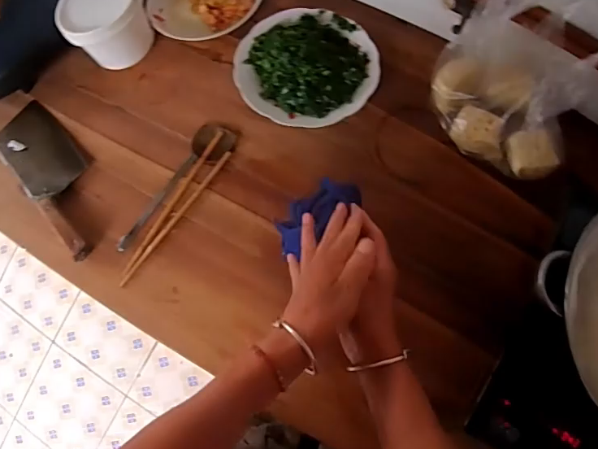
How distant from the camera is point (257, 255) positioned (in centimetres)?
66.2

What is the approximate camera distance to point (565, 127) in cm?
64.1

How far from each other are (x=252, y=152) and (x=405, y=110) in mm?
227

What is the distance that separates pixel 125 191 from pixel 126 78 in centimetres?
19.9

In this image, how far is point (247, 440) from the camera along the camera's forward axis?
2.258ft

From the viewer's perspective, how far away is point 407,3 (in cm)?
69.4

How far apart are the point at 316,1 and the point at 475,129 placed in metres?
0.325

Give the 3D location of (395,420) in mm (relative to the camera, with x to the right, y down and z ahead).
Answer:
(87, 167, 406)

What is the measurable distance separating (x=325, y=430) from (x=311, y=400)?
47 millimetres

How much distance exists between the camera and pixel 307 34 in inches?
26.12

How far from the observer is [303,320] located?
40.1cm

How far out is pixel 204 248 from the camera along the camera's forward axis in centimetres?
66.0

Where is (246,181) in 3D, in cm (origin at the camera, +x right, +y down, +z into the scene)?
(-7.1, -5.9, 68.4)

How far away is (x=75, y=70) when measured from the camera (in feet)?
2.535

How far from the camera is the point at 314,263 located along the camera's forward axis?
439 millimetres

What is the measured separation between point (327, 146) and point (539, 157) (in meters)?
0.298

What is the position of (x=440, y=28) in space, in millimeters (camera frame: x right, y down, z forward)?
(214, -291, 684)

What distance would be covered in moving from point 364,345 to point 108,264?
401 millimetres
